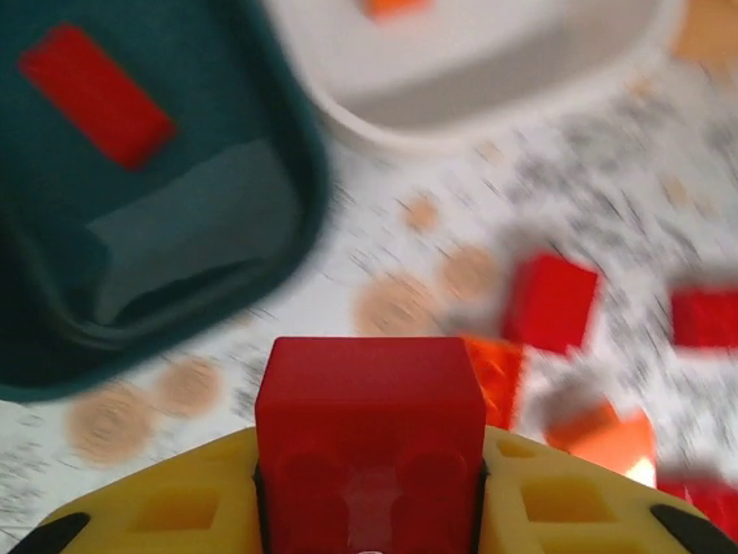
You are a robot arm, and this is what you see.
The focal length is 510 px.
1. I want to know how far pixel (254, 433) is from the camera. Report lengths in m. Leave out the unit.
0.088
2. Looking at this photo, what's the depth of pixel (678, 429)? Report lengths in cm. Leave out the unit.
25.8
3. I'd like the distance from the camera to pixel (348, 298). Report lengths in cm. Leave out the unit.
25.3
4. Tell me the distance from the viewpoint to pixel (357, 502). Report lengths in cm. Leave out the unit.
7.1
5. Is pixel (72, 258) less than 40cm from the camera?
Yes
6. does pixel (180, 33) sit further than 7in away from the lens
Yes
